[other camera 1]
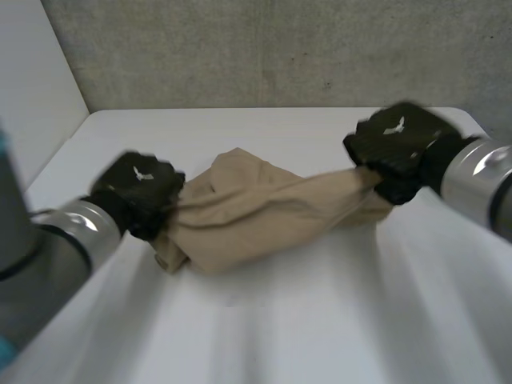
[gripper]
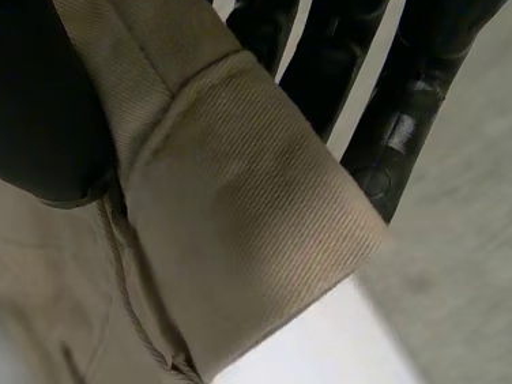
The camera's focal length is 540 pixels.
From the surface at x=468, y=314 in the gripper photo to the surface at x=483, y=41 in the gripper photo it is 32.7 centimeters.
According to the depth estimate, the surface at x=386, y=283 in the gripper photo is 73.5 centimeters from the camera.
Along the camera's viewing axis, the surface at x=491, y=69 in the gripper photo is 67.0 centimeters out.
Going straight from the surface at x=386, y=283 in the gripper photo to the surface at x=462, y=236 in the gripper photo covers 11.5 centimeters.
